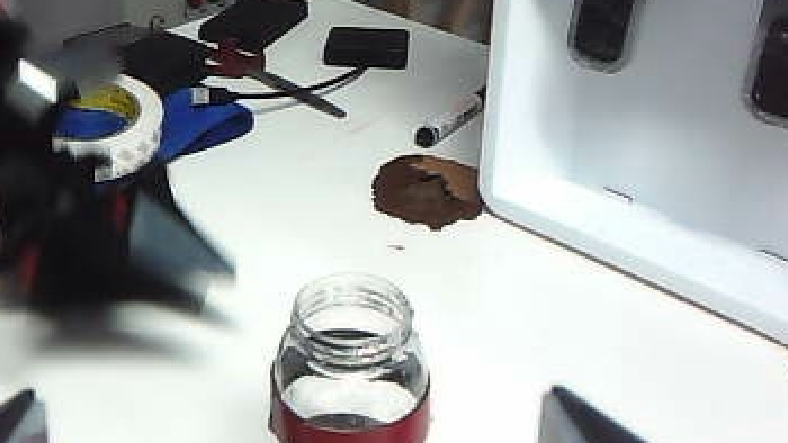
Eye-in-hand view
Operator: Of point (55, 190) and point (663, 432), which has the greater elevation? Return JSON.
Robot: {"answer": "point (55, 190)"}
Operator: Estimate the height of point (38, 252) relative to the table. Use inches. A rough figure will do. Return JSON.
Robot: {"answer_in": 4}
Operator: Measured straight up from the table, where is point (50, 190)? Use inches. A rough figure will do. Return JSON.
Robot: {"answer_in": 4}
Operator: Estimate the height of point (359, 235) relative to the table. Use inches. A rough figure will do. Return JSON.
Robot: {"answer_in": 0}
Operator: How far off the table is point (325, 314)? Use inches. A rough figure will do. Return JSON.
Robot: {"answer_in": 5}
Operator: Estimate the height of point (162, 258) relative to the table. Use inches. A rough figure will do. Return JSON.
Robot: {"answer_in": 3}
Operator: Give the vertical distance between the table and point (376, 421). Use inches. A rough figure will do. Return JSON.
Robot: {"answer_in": 4}
